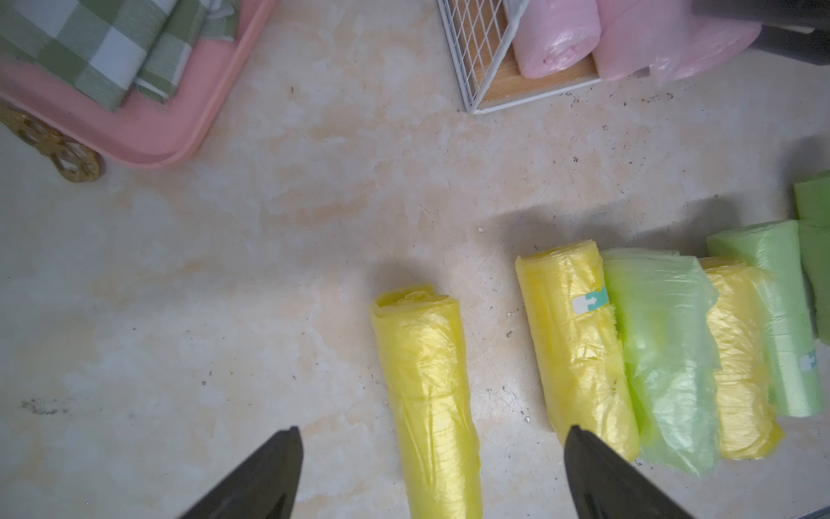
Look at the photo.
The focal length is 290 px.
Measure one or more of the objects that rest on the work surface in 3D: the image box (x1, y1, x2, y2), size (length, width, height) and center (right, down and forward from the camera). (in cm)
1. green plastic bag roll: [602, 249, 720, 475], [12.7, 5.3, 6.6], [15.4, 5.6, 18.9] cm

